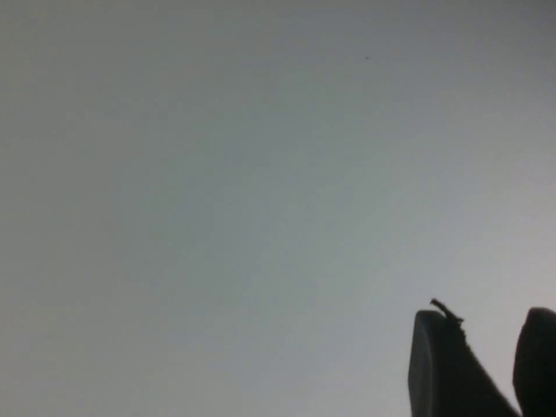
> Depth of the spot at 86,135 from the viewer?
61.1cm
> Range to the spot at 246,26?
62.9cm
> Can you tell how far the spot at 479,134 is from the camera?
65.3cm
